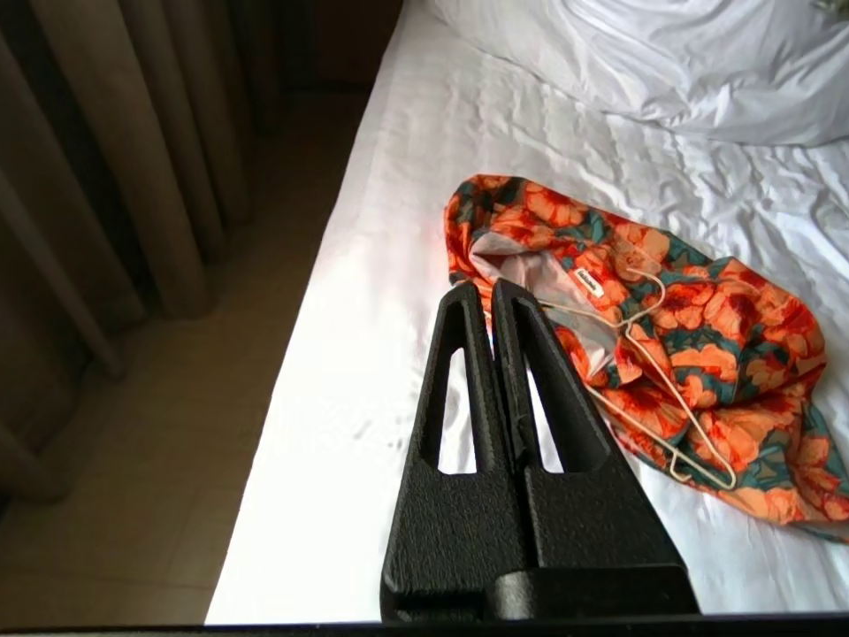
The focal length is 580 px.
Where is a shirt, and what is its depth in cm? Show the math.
Position in the image: (718, 354)
Edge pixels: (445, 209), (837, 450)
Size in pixels = sqrt((837 - 445)^2 + (450 - 209)^2) = 460 px
Real size: about 57.4 cm
Depth = focal length * real size / size in pixels = 580 * 57.4 / 460 = 72.4 cm
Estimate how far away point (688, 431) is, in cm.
65.9
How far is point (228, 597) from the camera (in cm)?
52.5
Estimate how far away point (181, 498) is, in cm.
121.1
